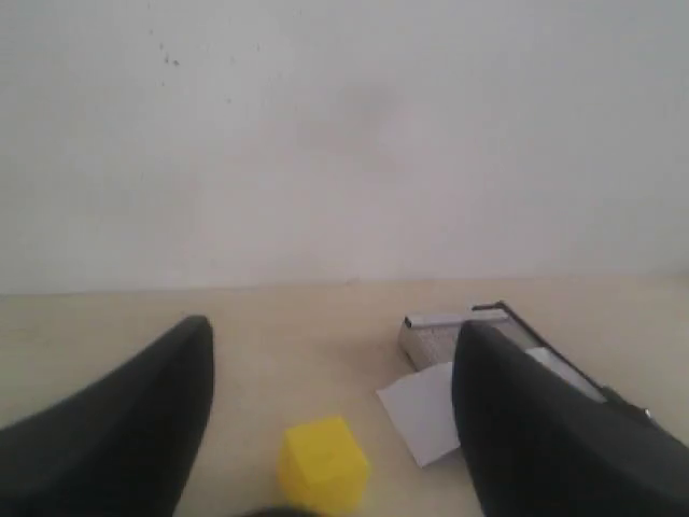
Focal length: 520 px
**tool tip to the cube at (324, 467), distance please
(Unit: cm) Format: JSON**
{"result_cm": 37.7}

